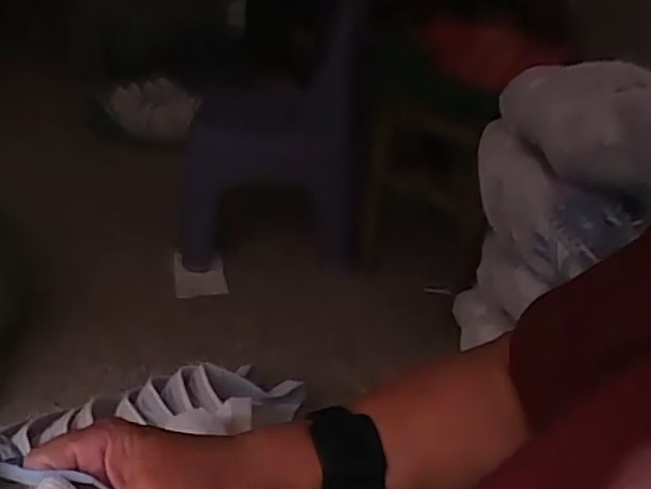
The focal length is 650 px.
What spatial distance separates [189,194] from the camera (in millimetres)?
1428

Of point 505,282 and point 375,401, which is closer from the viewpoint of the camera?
point 375,401

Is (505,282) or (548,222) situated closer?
(548,222)

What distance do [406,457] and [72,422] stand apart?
683 millimetres

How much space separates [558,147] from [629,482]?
2.520 ft

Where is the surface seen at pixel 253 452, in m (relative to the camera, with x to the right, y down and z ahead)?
(-0.040, 0.112, 0.342)

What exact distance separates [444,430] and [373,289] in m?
0.980

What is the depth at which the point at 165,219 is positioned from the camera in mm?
1504

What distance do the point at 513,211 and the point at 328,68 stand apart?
0.543 metres

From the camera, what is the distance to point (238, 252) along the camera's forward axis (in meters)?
1.450

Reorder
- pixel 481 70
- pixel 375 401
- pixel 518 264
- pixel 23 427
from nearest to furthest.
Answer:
pixel 375 401, pixel 23 427, pixel 518 264, pixel 481 70

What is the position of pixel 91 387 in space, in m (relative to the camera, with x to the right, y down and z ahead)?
(-0.443, 0.271, 1.161)

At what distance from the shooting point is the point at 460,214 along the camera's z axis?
126.2cm

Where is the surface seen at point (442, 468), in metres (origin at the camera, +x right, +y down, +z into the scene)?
(0.060, 0.120, 0.357)

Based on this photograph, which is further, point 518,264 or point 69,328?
point 69,328

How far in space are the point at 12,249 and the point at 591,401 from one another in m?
1.209

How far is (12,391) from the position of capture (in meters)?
1.062

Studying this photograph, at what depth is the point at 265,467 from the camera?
1.115ft

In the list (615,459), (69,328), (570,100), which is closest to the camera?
(615,459)

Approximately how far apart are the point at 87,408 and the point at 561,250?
27.97 inches

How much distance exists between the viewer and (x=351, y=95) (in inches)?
55.45

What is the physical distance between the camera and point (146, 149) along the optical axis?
1.820 m

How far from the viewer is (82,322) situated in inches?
46.96
